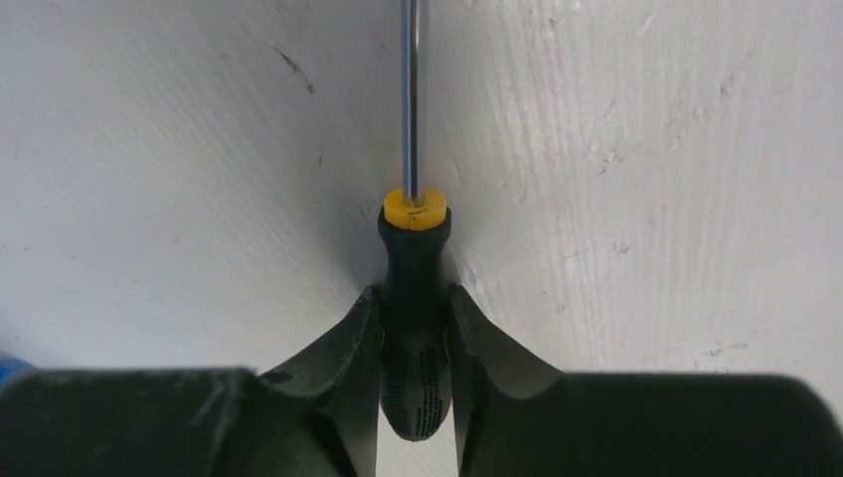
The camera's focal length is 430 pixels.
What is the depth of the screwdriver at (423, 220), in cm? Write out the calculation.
Real span ~ 2.0 cm
Edges: (379, 220), (450, 220)
Span in the image = 450 - 379 = 71 px
Depth = focal length * real span / span in the image = 430 * 2.0 / 71 = 12.1 cm
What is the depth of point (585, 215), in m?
0.130
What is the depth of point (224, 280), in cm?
14.5
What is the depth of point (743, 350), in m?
0.174
